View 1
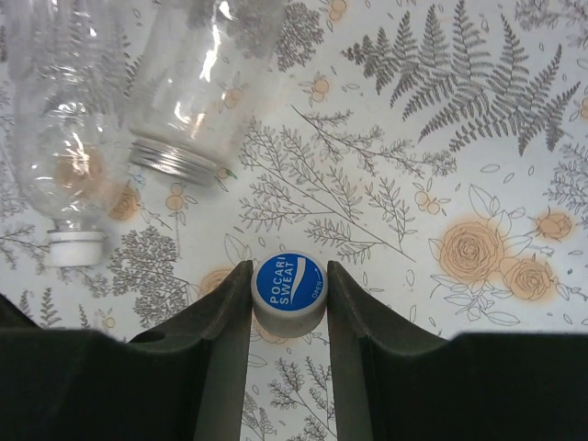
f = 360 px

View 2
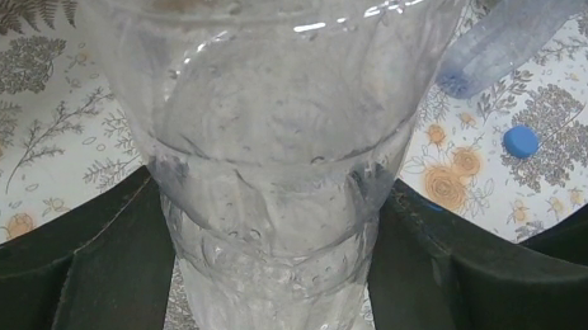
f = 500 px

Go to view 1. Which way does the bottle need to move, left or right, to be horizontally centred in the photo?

right

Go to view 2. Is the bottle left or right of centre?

right

